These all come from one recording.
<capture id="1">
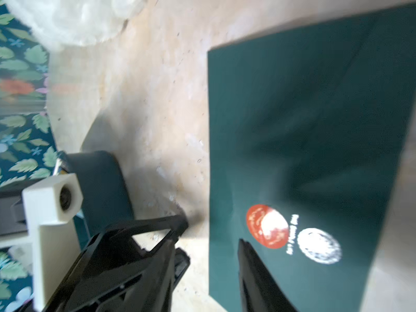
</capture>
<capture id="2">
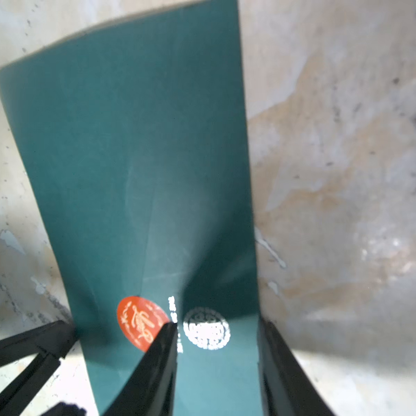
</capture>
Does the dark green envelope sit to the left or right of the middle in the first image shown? right
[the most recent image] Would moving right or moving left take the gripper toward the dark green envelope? left
